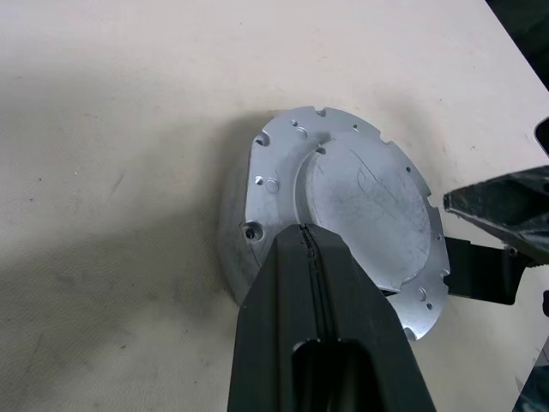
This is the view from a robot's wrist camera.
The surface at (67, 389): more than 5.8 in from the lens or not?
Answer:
Nope.
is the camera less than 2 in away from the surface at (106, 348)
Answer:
Nope.
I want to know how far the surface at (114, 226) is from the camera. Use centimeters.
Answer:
10.7 cm.
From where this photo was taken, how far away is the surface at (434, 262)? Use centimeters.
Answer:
13.1 cm.
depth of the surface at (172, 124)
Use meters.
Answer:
0.131 m.
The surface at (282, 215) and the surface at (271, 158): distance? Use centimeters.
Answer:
2.1 cm.
